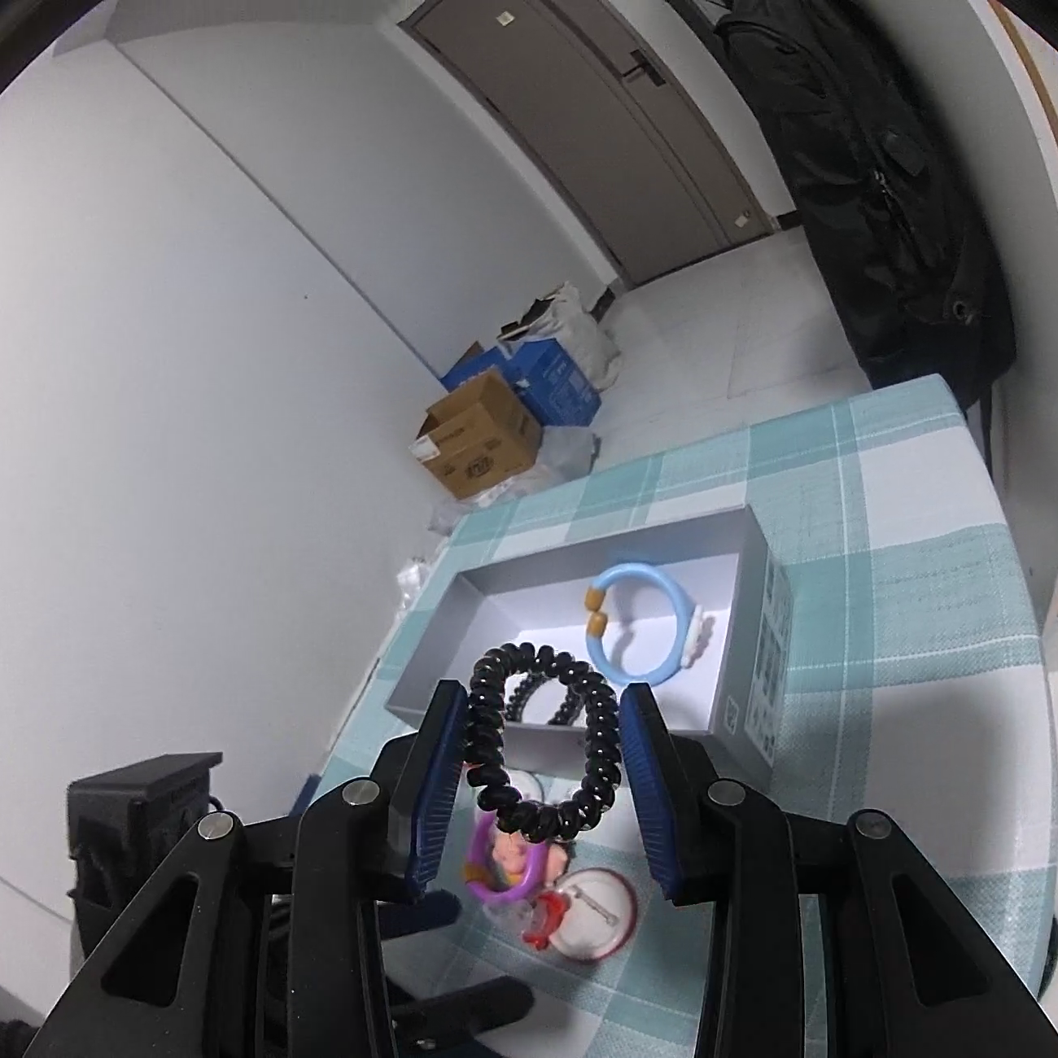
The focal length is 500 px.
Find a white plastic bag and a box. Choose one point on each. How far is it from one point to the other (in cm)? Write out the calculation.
White plastic bag: pixel (566, 321), depth ~ 145.0 cm
Box: pixel (475, 439), depth ~ 117.8 cm
Difference across the image ~ 52.0 cm
Depth difference = 145.0 - 117.8 = 27.2 cm
Straight-line distance = sqrt(difference across the image**2 + depth difference**2) = sqrt(52.0**2 + 27.2**2) = 58.7 cm
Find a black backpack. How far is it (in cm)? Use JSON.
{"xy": [905, 255], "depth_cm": 25.1}
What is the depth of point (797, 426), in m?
0.286
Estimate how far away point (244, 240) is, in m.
0.927
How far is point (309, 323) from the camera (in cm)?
108.9
